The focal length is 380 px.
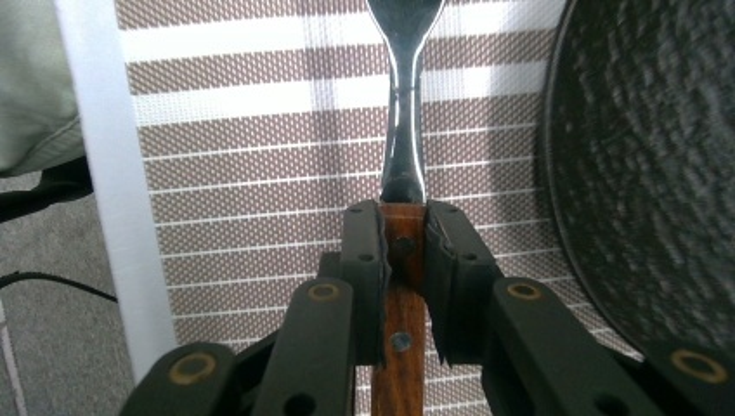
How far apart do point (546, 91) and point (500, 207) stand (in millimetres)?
48

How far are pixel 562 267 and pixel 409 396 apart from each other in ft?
0.316

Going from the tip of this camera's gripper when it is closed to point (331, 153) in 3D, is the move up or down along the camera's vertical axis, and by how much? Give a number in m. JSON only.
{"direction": "up", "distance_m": 0.027}

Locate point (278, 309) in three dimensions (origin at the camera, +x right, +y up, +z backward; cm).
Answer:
(-3.6, -4.1, -15.3)

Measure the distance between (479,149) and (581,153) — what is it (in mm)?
35

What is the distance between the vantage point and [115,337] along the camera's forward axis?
2.664 ft

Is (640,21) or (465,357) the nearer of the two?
(465,357)

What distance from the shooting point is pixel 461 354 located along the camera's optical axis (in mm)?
78

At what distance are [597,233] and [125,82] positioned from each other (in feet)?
0.589

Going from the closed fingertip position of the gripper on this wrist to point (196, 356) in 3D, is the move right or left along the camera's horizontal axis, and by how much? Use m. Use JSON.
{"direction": "left", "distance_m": 0.035}

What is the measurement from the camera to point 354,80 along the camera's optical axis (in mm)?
139

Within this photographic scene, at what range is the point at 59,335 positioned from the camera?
0.802 meters

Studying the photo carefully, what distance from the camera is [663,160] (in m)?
0.140

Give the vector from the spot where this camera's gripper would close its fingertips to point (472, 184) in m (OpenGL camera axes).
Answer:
(0.033, 0.016, -0.036)

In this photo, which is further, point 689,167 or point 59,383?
point 59,383

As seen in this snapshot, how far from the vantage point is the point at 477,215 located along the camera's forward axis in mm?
150

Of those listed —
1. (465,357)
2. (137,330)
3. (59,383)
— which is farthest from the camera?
(59,383)

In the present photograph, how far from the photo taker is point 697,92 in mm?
138

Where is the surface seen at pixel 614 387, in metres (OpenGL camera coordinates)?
(0.032, -0.023, -0.048)

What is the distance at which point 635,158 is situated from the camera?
13.9 centimetres

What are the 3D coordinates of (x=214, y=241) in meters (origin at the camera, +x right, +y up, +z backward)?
(-0.060, -0.013, -0.147)

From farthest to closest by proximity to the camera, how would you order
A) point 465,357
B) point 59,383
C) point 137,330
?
point 59,383 → point 137,330 → point 465,357

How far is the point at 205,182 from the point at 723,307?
20.9 cm

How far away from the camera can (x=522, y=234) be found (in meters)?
0.153

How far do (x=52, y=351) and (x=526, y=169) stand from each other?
104.2 centimetres

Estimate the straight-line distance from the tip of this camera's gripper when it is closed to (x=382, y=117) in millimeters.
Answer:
51

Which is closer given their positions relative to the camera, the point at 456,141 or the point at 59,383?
the point at 456,141
